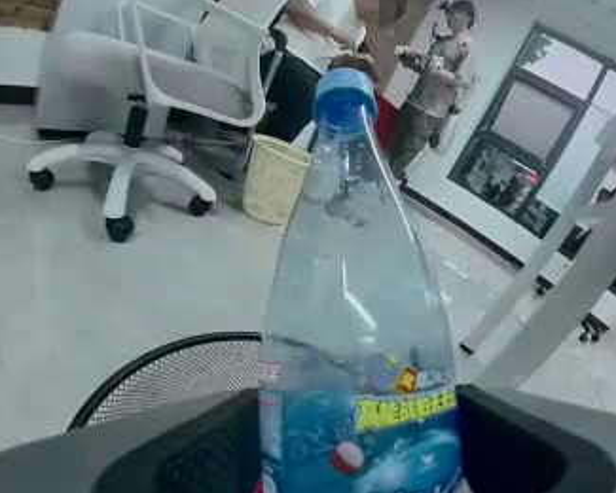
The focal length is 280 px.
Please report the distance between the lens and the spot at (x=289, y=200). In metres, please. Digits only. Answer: 0.997
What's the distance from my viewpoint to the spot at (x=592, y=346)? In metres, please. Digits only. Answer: 1.387
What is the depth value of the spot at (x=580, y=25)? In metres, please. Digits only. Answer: 1.727
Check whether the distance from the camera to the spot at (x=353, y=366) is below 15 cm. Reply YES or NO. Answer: YES
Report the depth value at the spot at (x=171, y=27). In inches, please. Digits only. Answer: 32.8
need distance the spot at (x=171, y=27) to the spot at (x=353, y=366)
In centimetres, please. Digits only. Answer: 120.3
